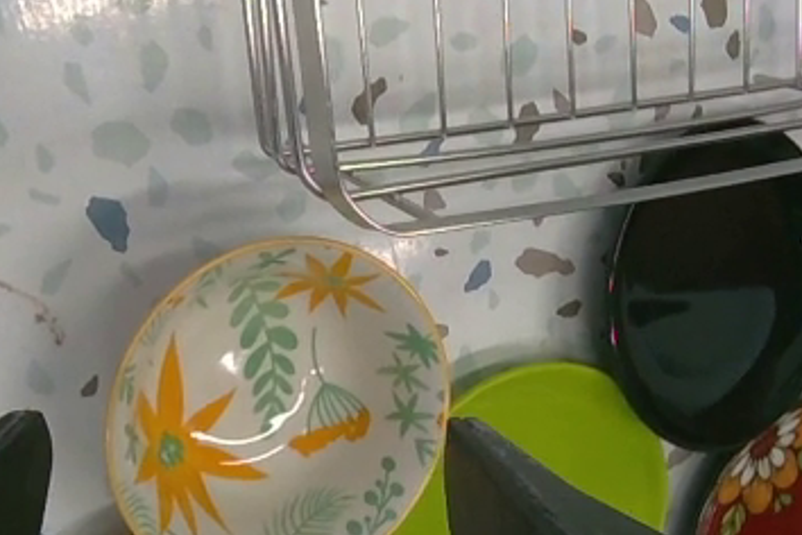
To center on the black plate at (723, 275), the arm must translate right.
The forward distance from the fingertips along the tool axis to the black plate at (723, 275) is 0.198 meters.
